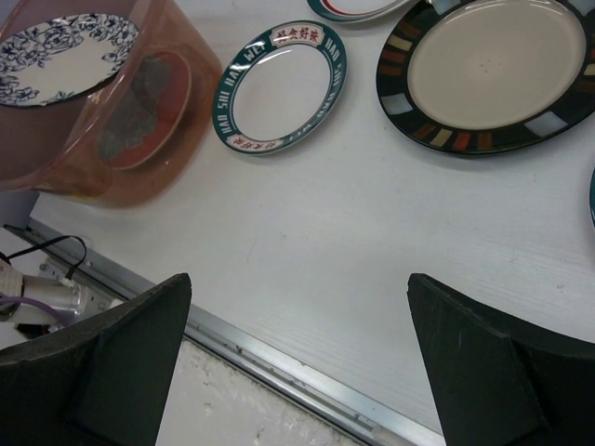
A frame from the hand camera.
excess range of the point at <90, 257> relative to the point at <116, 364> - 47.7 centimeters
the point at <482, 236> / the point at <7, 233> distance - 80.9 centimeters
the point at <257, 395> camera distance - 37.1 centimeters
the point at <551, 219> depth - 30.6 centimeters
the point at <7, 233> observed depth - 68.9 centimeters
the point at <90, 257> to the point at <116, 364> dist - 55.6 centimeters
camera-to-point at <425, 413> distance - 30.5 centimeters
